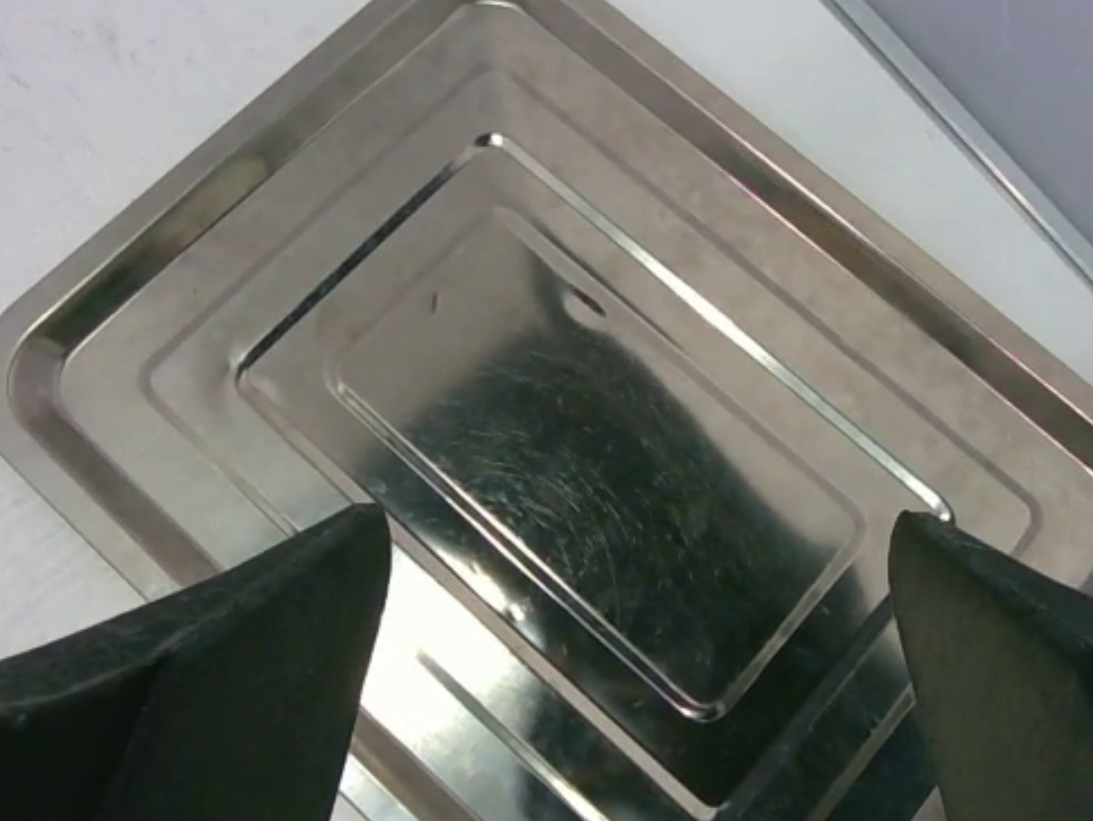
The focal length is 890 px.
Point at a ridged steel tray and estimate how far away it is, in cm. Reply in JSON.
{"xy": [492, 280], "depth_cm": 31.3}
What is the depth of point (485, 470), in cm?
29.6
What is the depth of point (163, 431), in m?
0.292
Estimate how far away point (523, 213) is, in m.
0.321
